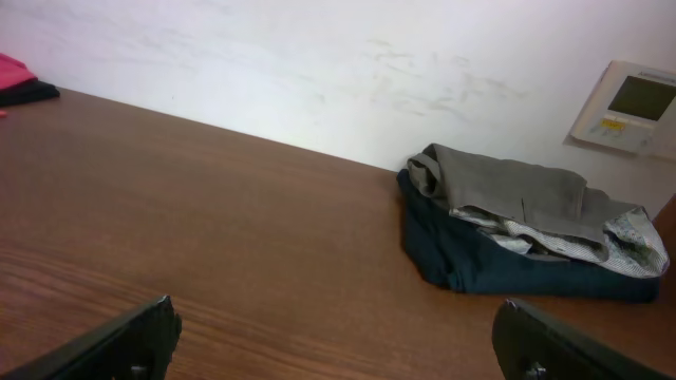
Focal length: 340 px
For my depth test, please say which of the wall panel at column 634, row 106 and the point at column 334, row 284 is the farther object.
The wall panel at column 634, row 106

